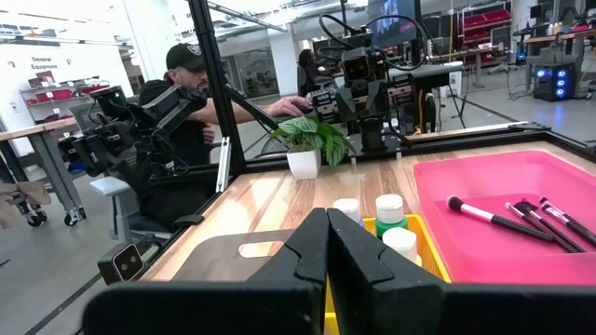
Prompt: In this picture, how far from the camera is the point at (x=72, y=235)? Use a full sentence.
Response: The distance from the camera to the point at (x=72, y=235) is 2.93 metres.

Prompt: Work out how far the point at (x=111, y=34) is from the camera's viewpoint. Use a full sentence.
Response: From where the picture was taken, the point at (x=111, y=34) is about 4.56 metres away.

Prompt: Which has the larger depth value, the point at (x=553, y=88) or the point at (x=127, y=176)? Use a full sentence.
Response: Of the point at (x=553, y=88) and the point at (x=127, y=176), the one farther from the camera is the point at (x=553, y=88).

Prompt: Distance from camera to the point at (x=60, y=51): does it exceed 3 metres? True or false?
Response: true

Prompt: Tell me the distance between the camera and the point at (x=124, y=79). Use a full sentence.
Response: Measured from the camera, the point at (x=124, y=79) is 4.78 metres away.

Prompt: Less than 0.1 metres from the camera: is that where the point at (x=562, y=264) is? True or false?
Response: false

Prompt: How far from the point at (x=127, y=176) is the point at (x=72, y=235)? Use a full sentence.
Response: Measured in 3D, the distance from the point at (x=72, y=235) to the point at (x=127, y=176) is 2.87 metres.

